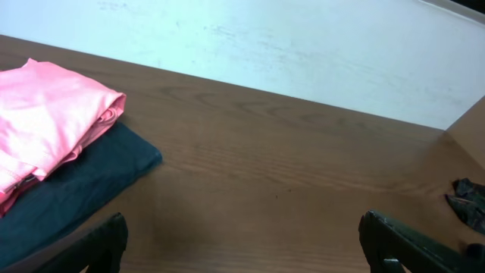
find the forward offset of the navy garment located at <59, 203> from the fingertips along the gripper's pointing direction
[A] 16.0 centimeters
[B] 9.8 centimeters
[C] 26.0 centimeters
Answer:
[A]
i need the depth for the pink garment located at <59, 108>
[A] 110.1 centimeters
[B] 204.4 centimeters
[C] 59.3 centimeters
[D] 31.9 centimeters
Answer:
[D]
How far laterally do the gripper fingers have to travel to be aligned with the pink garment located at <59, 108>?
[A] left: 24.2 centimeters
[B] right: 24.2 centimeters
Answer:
[A]
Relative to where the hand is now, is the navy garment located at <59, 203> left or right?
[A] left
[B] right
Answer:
[A]
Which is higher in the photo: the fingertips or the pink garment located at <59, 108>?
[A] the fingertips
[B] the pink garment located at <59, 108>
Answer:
[B]
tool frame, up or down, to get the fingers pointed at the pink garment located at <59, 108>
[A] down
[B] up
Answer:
[A]
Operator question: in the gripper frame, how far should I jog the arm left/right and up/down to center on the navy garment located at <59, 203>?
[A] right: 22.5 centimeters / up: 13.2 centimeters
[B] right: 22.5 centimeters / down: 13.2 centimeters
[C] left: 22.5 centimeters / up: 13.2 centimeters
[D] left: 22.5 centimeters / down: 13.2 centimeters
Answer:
[D]
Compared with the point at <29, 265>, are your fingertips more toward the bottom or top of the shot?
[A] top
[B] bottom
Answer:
[A]
